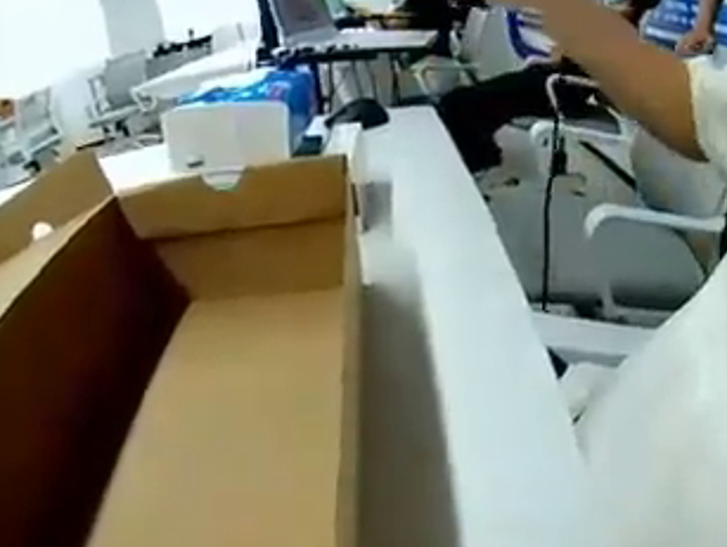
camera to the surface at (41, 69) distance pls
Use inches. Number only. 159
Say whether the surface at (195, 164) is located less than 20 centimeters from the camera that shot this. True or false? False.
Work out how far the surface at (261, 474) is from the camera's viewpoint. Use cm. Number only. 20
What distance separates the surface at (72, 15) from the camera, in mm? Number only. 3872
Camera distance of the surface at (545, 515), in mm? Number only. 177
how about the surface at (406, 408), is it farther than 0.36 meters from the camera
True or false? False.
